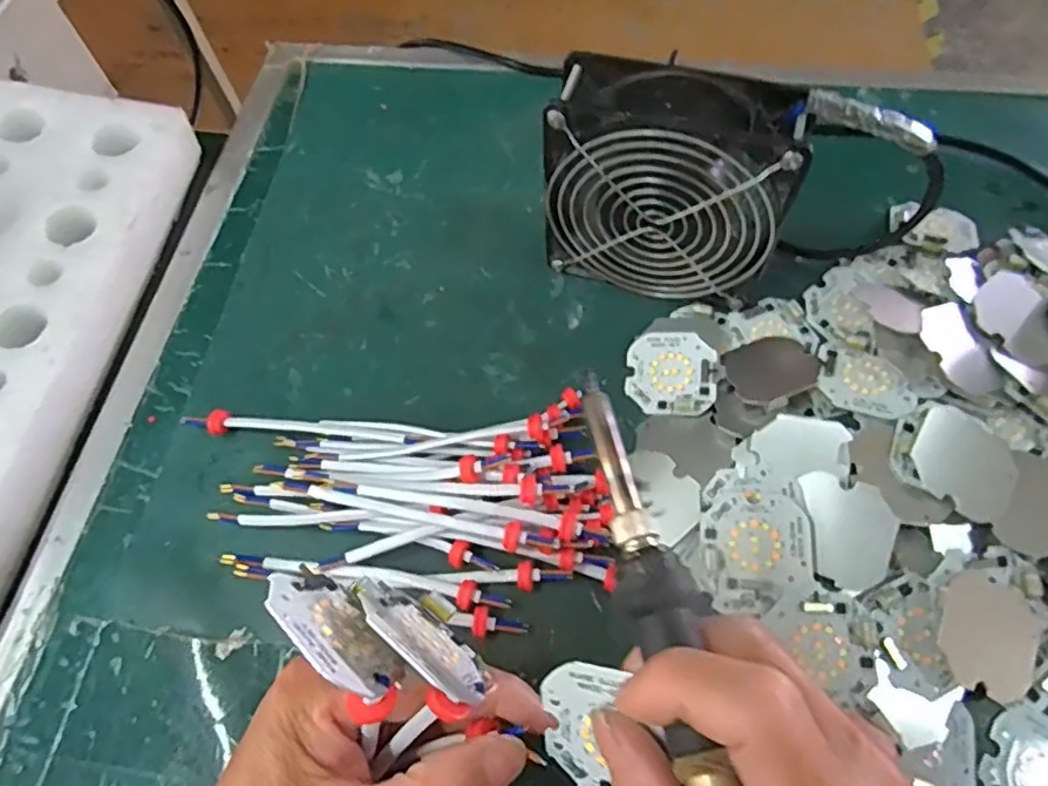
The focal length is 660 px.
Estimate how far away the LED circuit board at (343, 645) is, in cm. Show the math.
Opposite edges: (277, 573), (376, 699)
Real size: about 4.6 cm
Size in the image = sqrt((376 - 277)^2 + (699 - 573)^2) = 160 px
Depth = focal length * real size / size in the image = 660 * 4.6 / 160 = 19.0 cm
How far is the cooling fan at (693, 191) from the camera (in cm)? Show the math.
Opposite edges: (543, 166), (810, 166)
Real size: about 13.9 cm
Size in the image = 810 - 543 = 267 px
Depth = focal length * real size / size in the image = 660 * 13.9 / 267 = 34.4 cm
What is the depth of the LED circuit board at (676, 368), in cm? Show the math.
Opposite edges: (625, 378), (718, 378)
Real size: about 5.0 cm
Size in the image = 718 - 625 = 93 px
Depth = focal length * real size / size in the image = 660 * 5.0 / 93 = 35.5 cm
